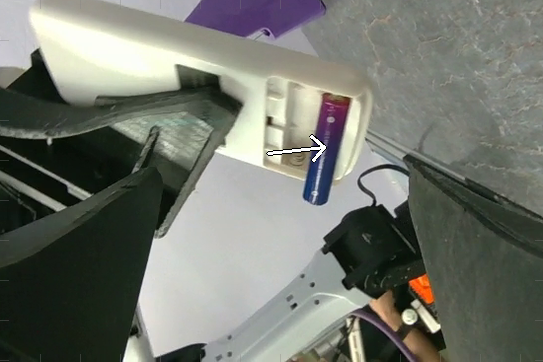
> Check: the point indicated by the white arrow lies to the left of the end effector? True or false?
False
